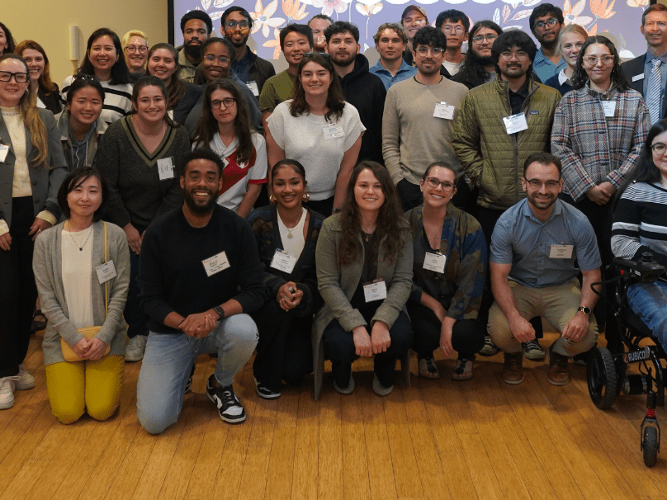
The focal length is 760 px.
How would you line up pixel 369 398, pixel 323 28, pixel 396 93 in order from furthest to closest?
pixel 323 28 → pixel 396 93 → pixel 369 398

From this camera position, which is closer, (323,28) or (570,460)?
(570,460)

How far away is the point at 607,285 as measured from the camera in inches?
130

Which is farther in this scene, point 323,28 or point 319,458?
point 323,28

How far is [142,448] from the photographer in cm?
296

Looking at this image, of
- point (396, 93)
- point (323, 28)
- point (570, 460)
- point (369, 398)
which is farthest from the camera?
point (323, 28)

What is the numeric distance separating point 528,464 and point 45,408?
207 cm

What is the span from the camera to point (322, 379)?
3.60m

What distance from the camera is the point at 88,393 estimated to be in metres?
3.20

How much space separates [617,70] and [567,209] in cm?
84

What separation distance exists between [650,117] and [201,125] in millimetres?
2375

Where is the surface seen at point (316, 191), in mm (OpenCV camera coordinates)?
(-88, -304, 3940)

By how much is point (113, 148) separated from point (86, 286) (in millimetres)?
732

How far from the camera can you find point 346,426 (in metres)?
3.16

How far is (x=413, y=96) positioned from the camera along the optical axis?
13.4ft

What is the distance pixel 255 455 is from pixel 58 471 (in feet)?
2.34

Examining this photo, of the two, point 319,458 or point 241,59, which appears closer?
point 319,458

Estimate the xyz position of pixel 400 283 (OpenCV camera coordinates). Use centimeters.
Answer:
(31, 15, 350)

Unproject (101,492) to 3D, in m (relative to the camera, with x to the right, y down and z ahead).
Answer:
(-0.79, 0.83, 2.59)

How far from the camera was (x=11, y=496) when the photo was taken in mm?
2565

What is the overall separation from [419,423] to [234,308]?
3.04 ft

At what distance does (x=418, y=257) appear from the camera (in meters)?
3.60

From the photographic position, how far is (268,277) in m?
3.52
